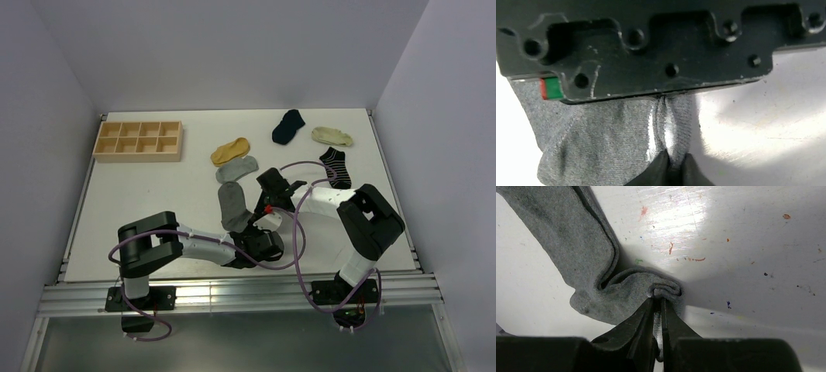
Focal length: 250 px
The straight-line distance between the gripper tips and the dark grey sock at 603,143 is 2.1 inches.
